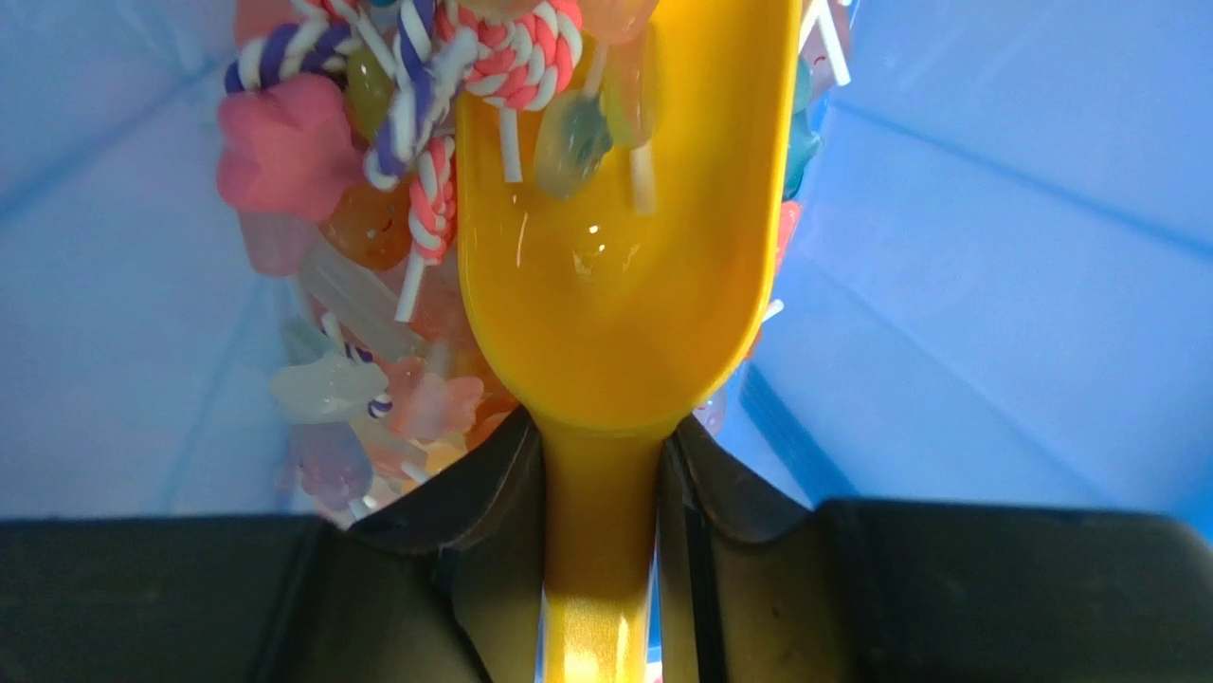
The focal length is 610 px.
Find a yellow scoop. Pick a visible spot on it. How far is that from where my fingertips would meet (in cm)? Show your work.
Where the fingertips would meet: pixel (596, 410), depth ~ 14.9 cm
Yellow scoop: pixel (617, 297), depth ~ 12.6 cm
Ahead = object depth - fingertip depth = 12.6 - 14.9 = -2.3 cm
Right of the fingertips ~ 0.4 cm
Down from the fingertips ~ -2.6 cm
Straight-line distance = sqrt(ahead**2 + right**2 + down**2) = sqrt((-2.3)**2 + 0.4**2 + (-2.6)**2) = 3.5 cm
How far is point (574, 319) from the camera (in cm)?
12.4
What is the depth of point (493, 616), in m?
0.077
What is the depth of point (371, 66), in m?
0.106
